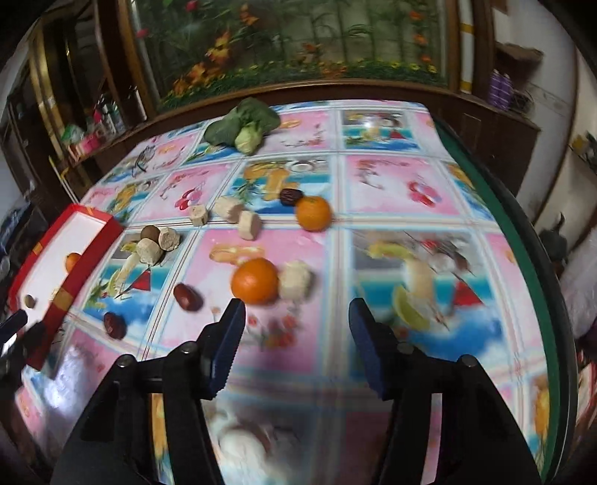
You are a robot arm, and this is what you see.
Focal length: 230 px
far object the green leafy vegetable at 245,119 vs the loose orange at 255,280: The green leafy vegetable
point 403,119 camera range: 330 mm
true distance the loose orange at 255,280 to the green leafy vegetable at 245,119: 285 mm
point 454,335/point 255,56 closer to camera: Point 454,335
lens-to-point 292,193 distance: 221 mm
